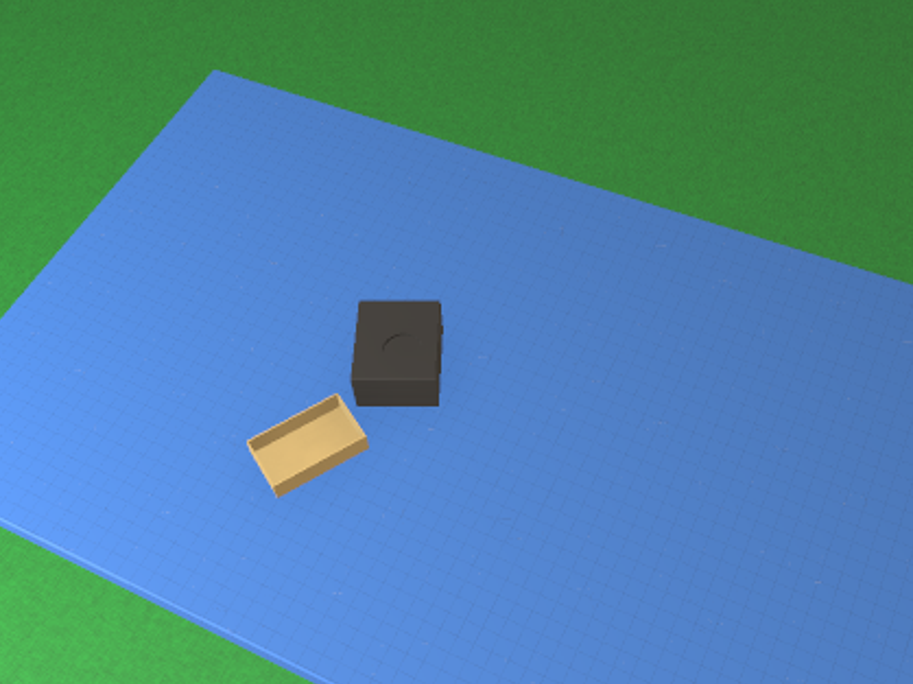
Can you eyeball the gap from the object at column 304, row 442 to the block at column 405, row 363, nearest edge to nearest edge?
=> approx. 1.3 cm
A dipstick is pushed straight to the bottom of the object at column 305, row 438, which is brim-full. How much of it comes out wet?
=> approx. 2.1 cm
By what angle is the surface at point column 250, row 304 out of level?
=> approx. 0°
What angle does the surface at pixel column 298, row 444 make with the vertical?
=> approx. 89°
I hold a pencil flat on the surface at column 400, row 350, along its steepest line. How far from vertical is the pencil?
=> approx. 89°
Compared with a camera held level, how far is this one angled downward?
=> approx. 54°
